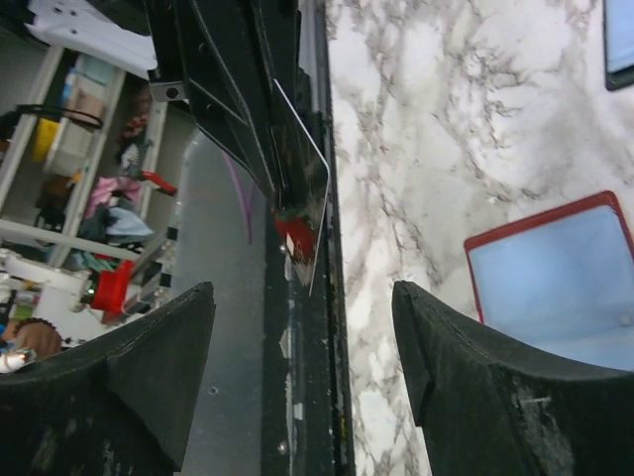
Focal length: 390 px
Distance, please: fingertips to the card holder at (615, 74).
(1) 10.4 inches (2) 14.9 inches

1

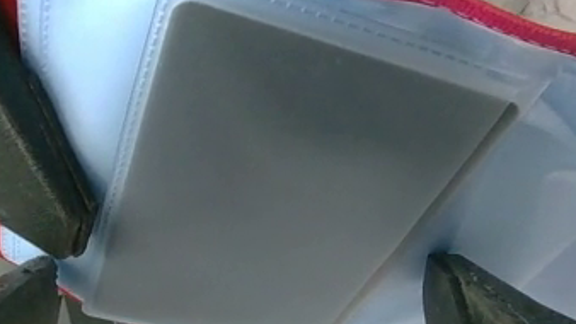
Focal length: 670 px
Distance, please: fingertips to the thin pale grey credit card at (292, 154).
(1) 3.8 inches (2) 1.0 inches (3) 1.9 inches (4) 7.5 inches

3

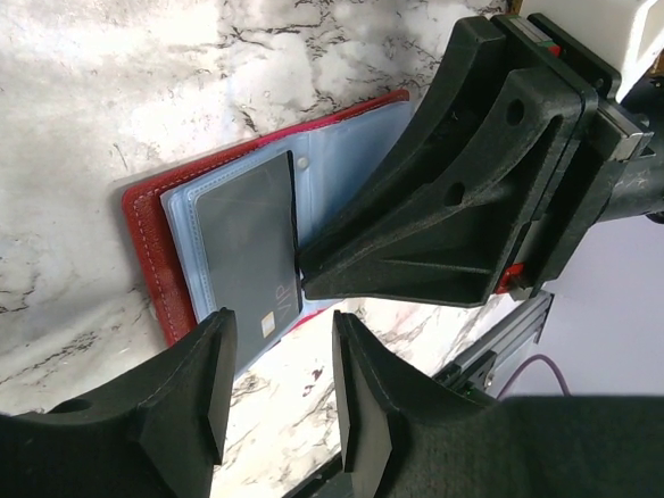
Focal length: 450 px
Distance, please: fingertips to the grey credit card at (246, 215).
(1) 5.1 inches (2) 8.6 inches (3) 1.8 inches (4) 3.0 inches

3

